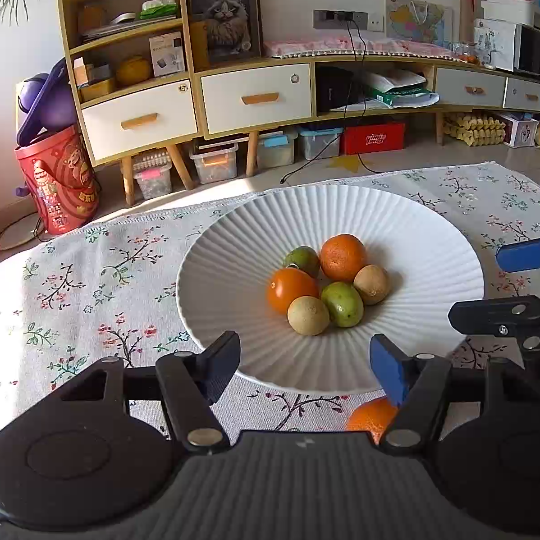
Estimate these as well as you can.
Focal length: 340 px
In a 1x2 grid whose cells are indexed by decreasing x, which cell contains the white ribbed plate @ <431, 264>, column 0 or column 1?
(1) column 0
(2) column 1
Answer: (1)
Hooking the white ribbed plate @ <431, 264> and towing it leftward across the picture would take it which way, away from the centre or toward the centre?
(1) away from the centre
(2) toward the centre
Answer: (2)
